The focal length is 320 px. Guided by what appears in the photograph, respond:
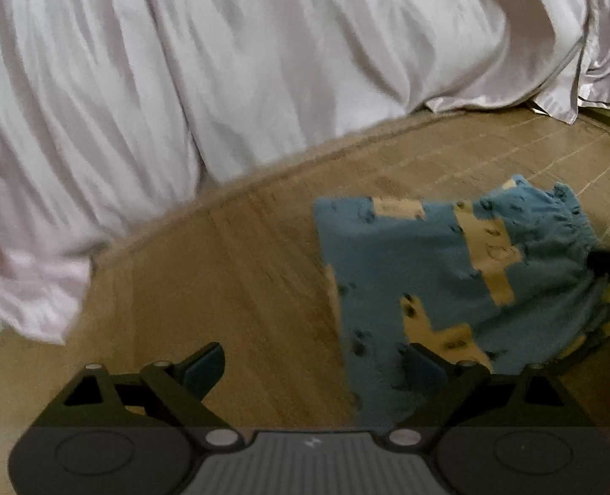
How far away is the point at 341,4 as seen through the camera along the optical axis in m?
0.374

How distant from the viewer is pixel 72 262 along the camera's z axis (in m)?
0.352

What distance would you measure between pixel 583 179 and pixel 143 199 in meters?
0.621

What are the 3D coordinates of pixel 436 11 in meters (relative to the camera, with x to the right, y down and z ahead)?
(0.217, -0.410, 0.390)

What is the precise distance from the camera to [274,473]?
0.044m

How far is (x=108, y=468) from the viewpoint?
0.039m

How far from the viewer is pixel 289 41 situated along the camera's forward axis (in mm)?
384

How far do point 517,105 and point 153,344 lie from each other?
745 millimetres

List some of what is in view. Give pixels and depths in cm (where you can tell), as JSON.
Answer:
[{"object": "pink sheet", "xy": [226, 76], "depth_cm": 37.7}, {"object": "woven mat", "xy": [235, 282], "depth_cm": 28.4}, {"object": "folded blue-and-yellow pants", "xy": [449, 273]}]

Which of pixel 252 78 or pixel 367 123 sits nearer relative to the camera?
pixel 252 78

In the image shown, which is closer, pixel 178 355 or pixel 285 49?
pixel 178 355

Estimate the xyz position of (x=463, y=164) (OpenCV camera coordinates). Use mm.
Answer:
(200, -109, 357)

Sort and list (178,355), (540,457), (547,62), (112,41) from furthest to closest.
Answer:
(547,62) > (112,41) > (178,355) > (540,457)

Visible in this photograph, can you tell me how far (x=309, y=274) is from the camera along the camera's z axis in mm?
268

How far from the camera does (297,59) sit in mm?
406

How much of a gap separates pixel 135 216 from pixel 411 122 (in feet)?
1.554

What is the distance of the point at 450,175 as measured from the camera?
342 mm

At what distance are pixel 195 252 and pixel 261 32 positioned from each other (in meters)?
0.309
